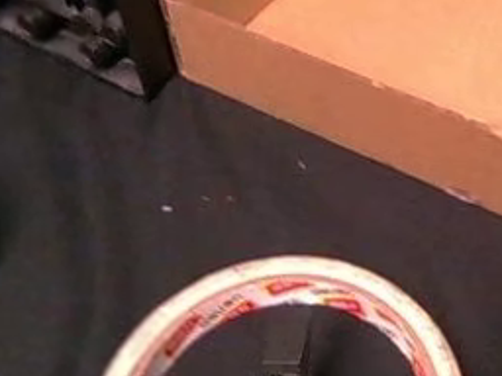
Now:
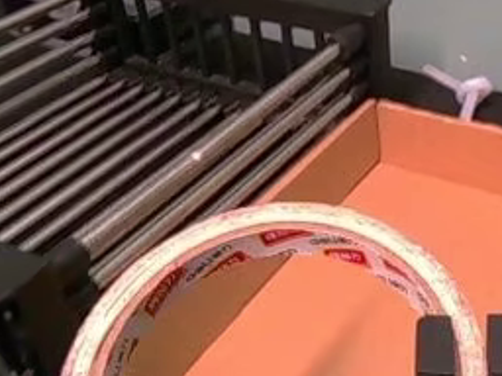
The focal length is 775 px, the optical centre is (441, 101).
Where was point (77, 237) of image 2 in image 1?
out of view
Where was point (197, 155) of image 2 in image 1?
out of view
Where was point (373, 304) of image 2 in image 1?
out of view
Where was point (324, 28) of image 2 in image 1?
out of view
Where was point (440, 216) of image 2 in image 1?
out of view
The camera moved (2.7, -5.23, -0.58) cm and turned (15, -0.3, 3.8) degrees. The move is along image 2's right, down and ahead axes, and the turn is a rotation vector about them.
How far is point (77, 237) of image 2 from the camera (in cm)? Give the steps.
Same point in image 1: out of view, so can't triangulate
Depth by eye ≈ 26.2 cm
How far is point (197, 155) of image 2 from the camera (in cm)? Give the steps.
Same point in image 1: out of view, so can't triangulate
Depth by eye ≈ 31.0 cm
